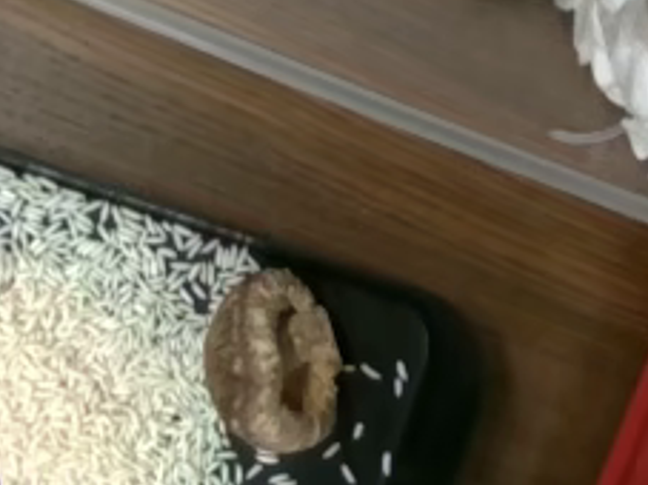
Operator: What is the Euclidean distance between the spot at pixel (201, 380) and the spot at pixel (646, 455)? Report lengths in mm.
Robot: Looks like 142 mm.
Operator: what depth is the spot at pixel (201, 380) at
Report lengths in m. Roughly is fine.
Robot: 0.29 m, roughly.
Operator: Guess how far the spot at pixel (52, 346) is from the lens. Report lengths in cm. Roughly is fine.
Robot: About 28 cm from the camera.
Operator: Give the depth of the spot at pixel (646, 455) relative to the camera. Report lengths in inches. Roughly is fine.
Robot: That's 12 in.
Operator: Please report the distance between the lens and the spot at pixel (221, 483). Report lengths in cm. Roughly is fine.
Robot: I'd estimate 29 cm.
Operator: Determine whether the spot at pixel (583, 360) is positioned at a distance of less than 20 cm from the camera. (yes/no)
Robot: No.
